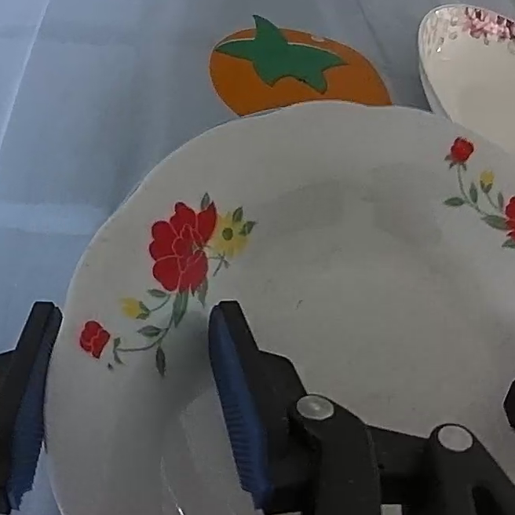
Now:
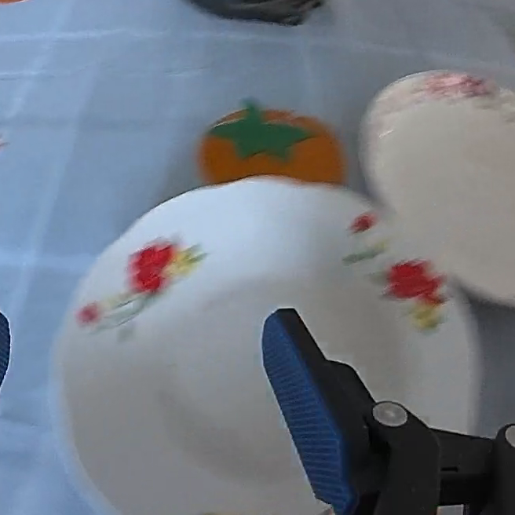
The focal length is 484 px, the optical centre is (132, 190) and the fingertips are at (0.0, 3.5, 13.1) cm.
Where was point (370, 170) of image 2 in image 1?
[433, 101]
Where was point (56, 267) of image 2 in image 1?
[13, 221]
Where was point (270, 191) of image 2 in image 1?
[348, 112]
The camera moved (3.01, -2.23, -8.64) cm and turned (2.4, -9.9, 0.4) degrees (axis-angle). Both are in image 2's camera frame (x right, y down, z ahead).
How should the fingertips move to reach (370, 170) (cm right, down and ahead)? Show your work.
Match in image 1: (433, 101)
Lens distortion: too large to triangulate
Depth ≈ 24.7 cm
Right of the camera ≈ 13.3 cm
Down from the camera ≈ -1.1 cm
Offset = (right, down, depth) - fingertips = (13.3, -1.1, 24.7) - (0.0, 3.5, 13.1) = (13.3, -4.6, 11.6) cm
Between the fingers? no
